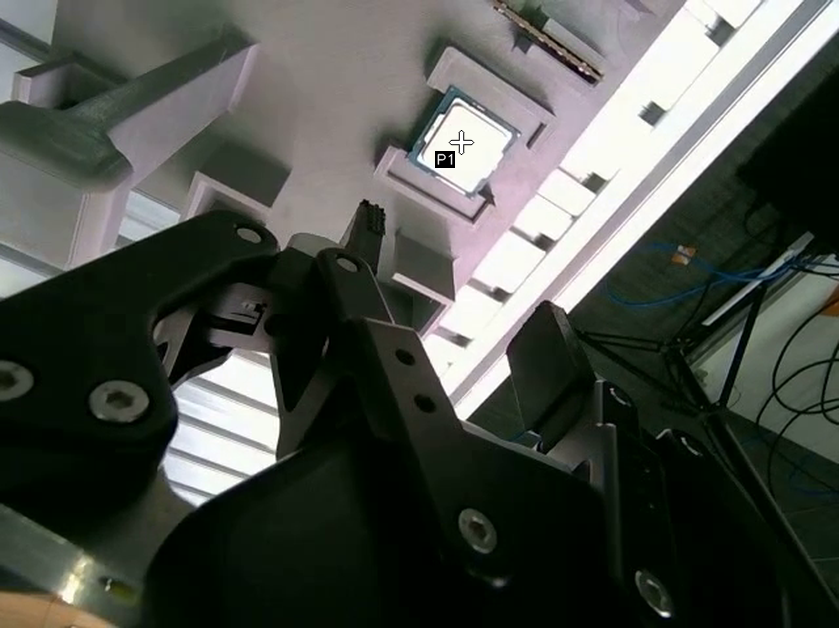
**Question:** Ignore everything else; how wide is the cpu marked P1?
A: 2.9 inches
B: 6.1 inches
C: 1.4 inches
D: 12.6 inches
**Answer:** C

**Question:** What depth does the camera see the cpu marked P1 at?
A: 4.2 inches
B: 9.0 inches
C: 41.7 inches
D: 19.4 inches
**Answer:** B

